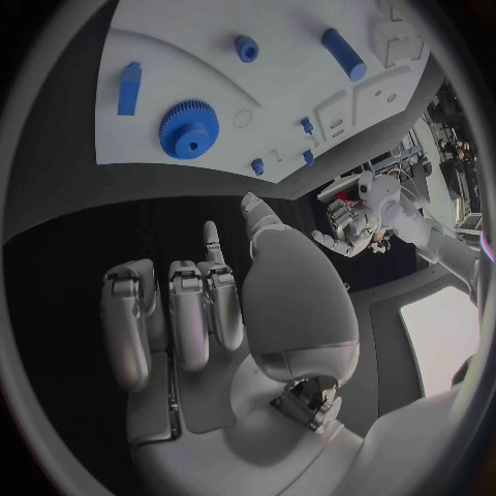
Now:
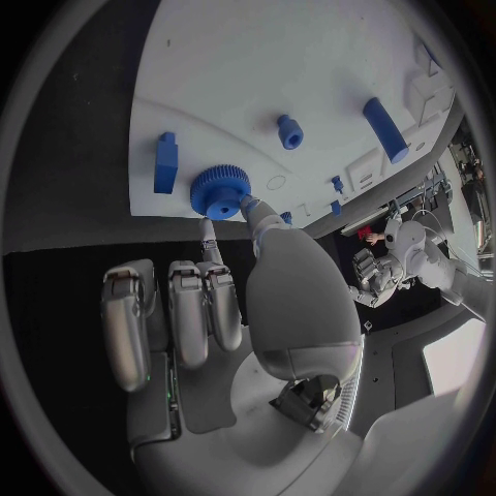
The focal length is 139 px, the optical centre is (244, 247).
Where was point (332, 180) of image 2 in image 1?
[301, 122]
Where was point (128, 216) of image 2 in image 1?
[94, 166]
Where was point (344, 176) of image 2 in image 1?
[314, 118]
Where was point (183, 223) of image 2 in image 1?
[151, 173]
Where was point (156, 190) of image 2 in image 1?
[120, 112]
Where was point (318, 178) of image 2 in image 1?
[287, 118]
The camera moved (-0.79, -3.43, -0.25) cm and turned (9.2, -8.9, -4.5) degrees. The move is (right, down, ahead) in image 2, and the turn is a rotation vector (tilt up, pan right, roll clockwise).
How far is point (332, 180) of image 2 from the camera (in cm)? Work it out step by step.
Same point in image 1: (301, 122)
Lens distortion: too large to triangulate
Estimated depth ≈ 16.8 cm
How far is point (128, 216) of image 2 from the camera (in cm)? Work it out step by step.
Same point in image 1: (94, 166)
Lens distortion: too large to triangulate
Estimated depth ≈ 12.5 cm
